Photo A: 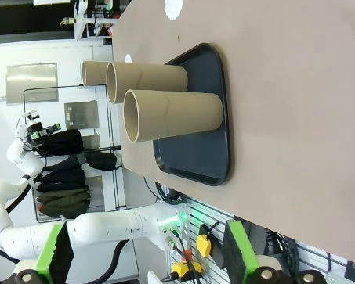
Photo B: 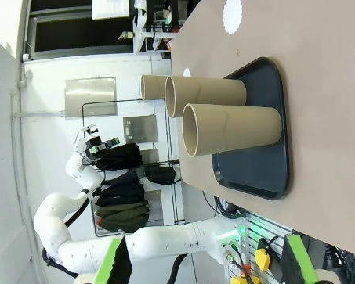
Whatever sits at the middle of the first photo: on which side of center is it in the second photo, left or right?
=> right
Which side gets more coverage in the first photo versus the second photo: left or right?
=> right
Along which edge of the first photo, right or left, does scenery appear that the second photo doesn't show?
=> right
